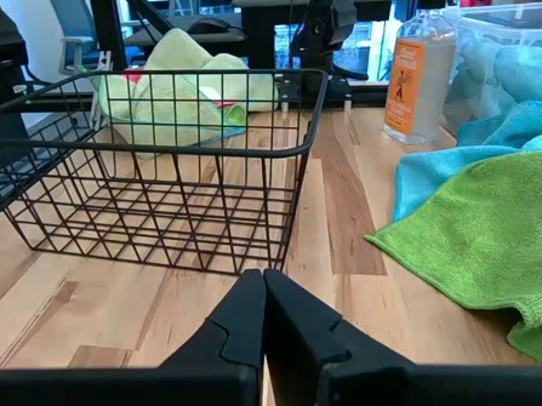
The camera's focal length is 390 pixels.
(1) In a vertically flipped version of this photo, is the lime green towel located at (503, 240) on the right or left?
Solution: right
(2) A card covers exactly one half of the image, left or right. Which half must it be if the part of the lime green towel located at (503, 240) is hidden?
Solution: right
